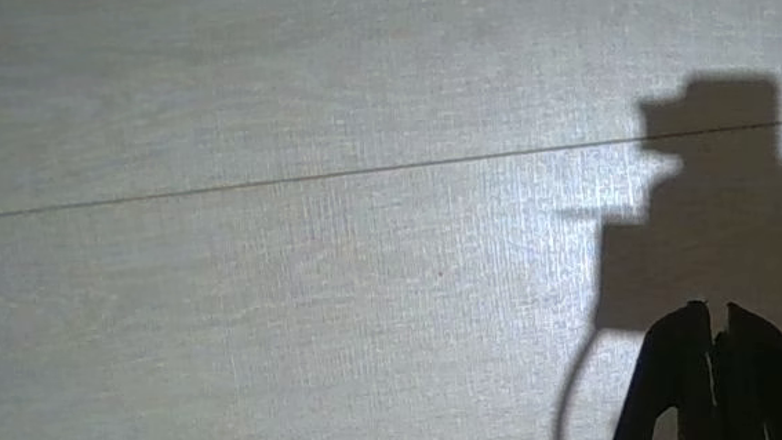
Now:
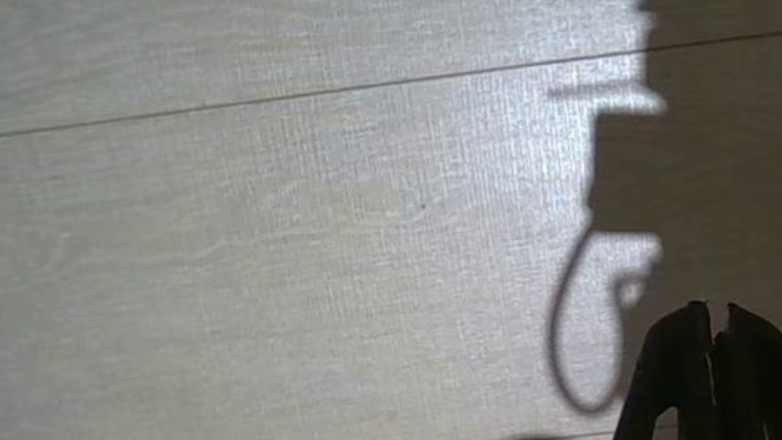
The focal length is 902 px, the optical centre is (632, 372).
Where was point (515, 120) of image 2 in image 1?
[525, 198]
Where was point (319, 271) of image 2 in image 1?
[343, 331]
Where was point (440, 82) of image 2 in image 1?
[460, 164]
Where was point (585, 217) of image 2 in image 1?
[586, 284]
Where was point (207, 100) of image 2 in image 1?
[252, 177]
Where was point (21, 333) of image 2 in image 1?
[63, 386]
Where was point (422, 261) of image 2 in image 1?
[438, 323]
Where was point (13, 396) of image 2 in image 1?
out of view
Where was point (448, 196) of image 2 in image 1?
[464, 265]
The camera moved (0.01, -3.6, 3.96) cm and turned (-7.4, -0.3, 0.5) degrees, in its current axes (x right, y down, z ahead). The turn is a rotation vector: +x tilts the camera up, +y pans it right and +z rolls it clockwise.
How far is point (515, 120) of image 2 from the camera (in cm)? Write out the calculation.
Match in image 1: (525, 198)
Lens distortion: small
With the camera's turn undone = (525, 198) rotated by (7.4, 0.3, -0.5) degrees = (524, 74)
Disparity in y = 74 - 120 = -46 px
Pixels from centre = 74 - 372 = -298 px
Depth = (focal length * move down - pixels from centre * move ahead) / disparity = (902 * (-3.6) - (-298) * 3.96) / (-46) = (-3247.2 - (-1180.08)) / (-46) = -2067.12 / (-46) = 44.9 cm
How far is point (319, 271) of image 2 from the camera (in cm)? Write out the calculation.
Match in image 1: (343, 331)
Lens distortion: small
With the camera's turn undone = (343, 331) rotated by (7.4, 0.3, -0.5) degrees = (343, 216)
Disparity in y = 216 - 271 = -55 px
Pixels from centre = 216 - 372 = -156 px
Depth = (focal length * move down - pixels from centre * move ahead) / disparity = (902 * (-3.6) - (-156) * 3.96) / (-55) = (-3247.2 - (-617.76)) / (-55) = -2629.44 / (-55) = 47.8 cm
